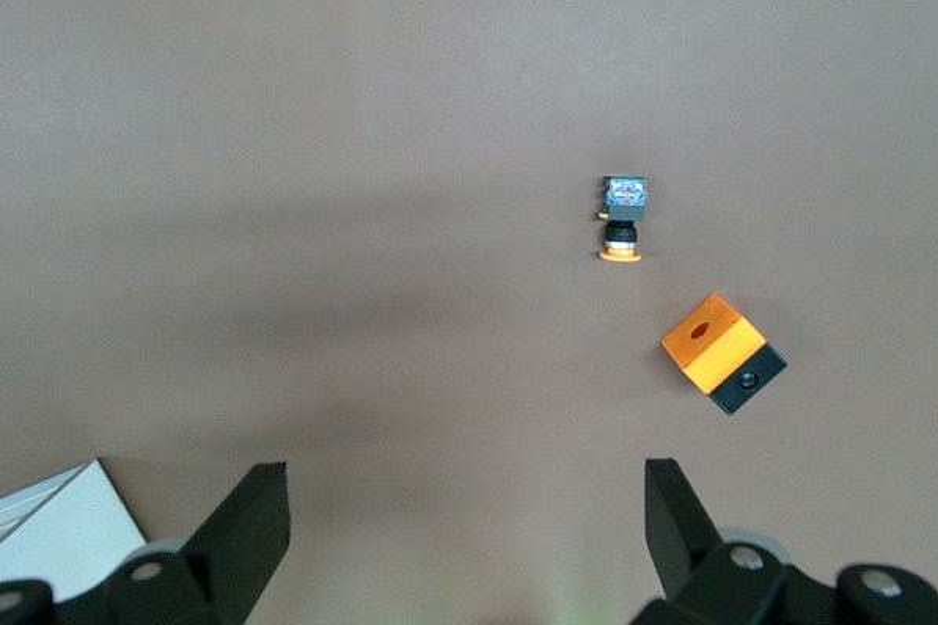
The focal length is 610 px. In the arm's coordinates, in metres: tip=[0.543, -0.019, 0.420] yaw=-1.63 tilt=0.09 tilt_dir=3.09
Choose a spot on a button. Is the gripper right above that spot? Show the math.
Button: at (624, 220)
Spot straight below the gripper: (490, 223)
Error right in the image: about 0.124 m
Error up in the image: about 0.003 m
Image right, in the arm's axes = (cos(yaw), sin(yaw)) = (cos(-1.63), sin(-1.63)) = (-0.059, -0.998)
Image up, in the arm's axes = (-sin(yaw), cos(yaw)) = (0.998, -0.059)
Move = error right * image right + error up * image up = 0.124 * (-0.059, -0.998) + 0.003 * (0.998, -0.059) = (-0.004, -0.124) m
Target = tip + move = (0.543, -0.019) + (-0.004, -0.124) = (0.539, -0.143) m
Distance to move = sqrt((-0.004)^2 + (-0.124)^2) = 0.124 m
Lined up (within 0.02 m)? 0.124 >= 0.02, so no
